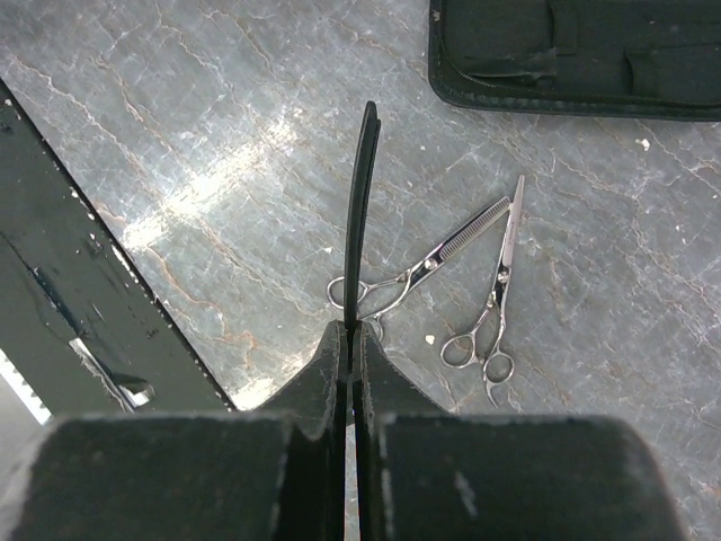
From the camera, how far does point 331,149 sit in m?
0.307

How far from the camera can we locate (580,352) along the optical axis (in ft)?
1.060

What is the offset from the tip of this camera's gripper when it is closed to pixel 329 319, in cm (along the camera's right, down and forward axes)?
(-1.9, 1.4, 17.3)

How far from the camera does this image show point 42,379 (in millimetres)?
325

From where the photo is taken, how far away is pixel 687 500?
33.6cm

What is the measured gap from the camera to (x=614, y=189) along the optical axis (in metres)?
0.309

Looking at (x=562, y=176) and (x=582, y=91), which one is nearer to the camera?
(x=582, y=91)

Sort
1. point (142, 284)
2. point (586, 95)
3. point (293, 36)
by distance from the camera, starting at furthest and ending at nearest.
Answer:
point (142, 284)
point (293, 36)
point (586, 95)

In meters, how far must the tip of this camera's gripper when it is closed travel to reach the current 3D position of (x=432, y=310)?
0.180

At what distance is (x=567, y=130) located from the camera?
0.305 meters

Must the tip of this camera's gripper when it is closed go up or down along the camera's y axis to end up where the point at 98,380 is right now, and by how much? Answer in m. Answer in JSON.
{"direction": "down", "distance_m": 0.060}

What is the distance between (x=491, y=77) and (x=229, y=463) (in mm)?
293

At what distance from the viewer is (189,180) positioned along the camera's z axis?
31.0 cm

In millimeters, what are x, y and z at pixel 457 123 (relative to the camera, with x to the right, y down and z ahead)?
(69, -103, 304)

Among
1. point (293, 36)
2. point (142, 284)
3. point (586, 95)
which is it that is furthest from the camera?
point (142, 284)

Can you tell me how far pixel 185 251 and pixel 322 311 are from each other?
10.8 cm

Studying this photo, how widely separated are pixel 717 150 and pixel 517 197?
14.4 centimetres

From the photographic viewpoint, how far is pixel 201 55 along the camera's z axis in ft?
0.986

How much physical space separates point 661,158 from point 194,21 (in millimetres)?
338

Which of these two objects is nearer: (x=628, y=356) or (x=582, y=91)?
(x=582, y=91)

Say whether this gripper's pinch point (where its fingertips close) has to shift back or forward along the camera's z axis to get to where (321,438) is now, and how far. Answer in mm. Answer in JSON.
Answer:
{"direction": "back", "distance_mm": 107}

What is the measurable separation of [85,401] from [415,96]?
1.076 ft

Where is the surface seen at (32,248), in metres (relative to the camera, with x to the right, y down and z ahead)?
(-0.235, -0.017, 0.314)

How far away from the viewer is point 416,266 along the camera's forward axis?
0.314 meters

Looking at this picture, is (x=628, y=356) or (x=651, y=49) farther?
(x=628, y=356)

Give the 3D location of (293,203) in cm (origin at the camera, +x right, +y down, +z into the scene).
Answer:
(-4.6, -4.8, 31.2)

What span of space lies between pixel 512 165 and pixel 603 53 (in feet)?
0.290
